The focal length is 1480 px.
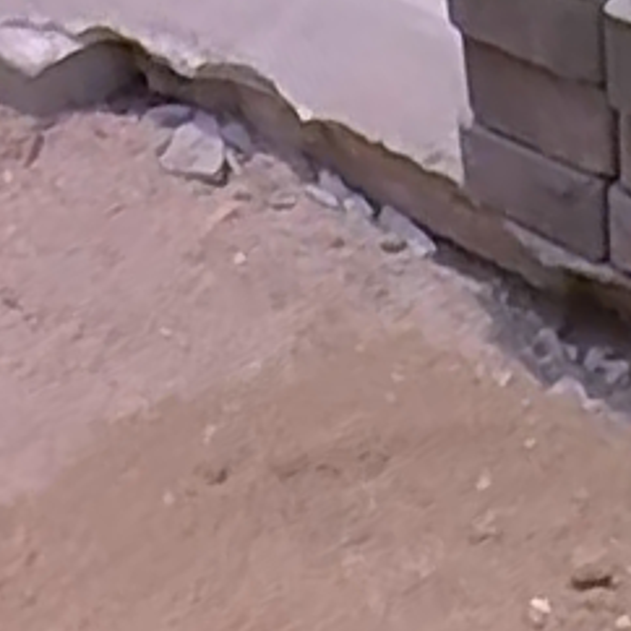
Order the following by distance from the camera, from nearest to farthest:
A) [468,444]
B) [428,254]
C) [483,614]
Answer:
[483,614]
[468,444]
[428,254]

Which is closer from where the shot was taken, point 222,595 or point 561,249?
point 222,595

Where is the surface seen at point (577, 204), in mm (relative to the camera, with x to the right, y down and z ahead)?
(142, -60, 807)

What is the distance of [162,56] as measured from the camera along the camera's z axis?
1.045 metres

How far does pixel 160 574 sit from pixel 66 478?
96mm

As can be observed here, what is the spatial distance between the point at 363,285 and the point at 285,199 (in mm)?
103

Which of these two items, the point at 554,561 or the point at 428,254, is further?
the point at 428,254

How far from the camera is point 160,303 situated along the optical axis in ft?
3.062

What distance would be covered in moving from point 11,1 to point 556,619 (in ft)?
2.086

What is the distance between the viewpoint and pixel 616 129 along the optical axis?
2.451 feet

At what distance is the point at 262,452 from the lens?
0.826 meters

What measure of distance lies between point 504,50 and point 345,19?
243mm

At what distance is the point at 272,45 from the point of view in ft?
3.301

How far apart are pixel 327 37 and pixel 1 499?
382 millimetres

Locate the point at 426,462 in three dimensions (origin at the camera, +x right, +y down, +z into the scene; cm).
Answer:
(6.1, 8.1, 81.7)

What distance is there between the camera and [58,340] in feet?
2.989

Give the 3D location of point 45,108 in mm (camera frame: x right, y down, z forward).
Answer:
(-200, -154, 1092)

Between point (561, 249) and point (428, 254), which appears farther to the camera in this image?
point (428, 254)

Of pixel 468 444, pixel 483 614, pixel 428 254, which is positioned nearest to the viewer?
pixel 483 614

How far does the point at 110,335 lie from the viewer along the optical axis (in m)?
0.913

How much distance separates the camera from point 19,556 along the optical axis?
2.611 feet

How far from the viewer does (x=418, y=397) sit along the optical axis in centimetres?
85.7

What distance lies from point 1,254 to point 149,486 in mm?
235
